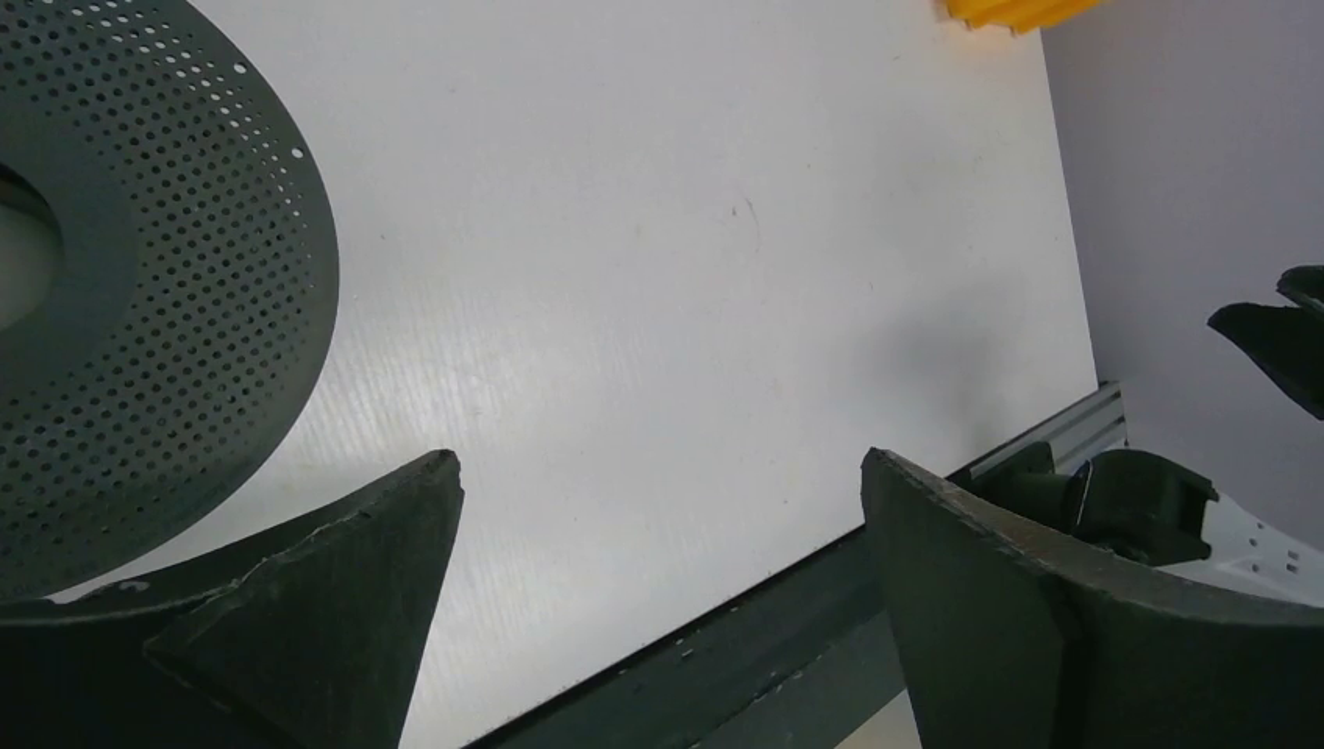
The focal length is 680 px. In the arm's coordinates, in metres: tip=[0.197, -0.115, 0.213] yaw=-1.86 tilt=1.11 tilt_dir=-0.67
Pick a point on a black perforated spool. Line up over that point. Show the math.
Black perforated spool: at (167, 351)
Going straight down, the gripper lands at: (404, 457)
Error right in the picture ≈ -0.089 m
Error up in the picture ≈ 0.031 m
Picture right, in the arm's axes = (cos(yaw), sin(yaw)) = (cos(-1.86), sin(-1.86)) = (-0.285, -0.958)
Picture up, in the arm's axes = (-sin(yaw), cos(yaw)) = (0.958, -0.285)
Move = error right × picture right + error up × picture up = -0.089 × (-0.285, -0.958) + 0.031 × (0.958, -0.285) = (0.055, 0.076) m
Goal = tip + move = (0.197, -0.115) + (0.055, 0.076) = (0.252, -0.039) m
Length of the move = √(0.055² + 0.076²) = 0.094 m
Lined up before moving (within 0.02 m)? 0.094 ≥ 0.02, so no
